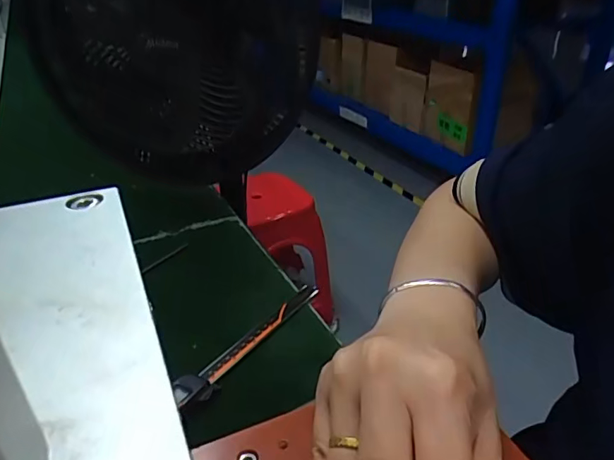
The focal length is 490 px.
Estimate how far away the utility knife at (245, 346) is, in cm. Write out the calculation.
Edge pixels: (175, 400), (317, 294)
Real size across the view ≈ 15.0 cm
Size in pixels = √((317 − 175)² + (400 − 294)²) = 177 px
Depth = focal length × real size ÷ size in pixels = 490 × 15.0 ÷ 177 = 41.5 cm
